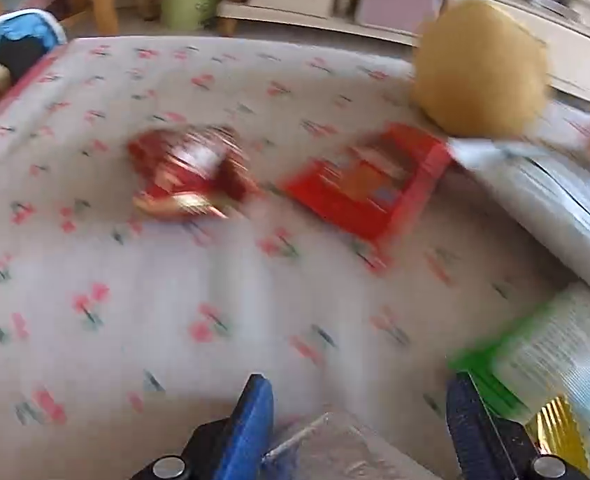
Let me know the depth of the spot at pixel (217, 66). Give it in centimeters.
25.7 cm
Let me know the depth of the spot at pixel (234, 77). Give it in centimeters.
24.9 cm
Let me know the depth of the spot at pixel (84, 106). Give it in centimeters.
22.3 cm
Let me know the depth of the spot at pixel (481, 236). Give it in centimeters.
18.1 cm
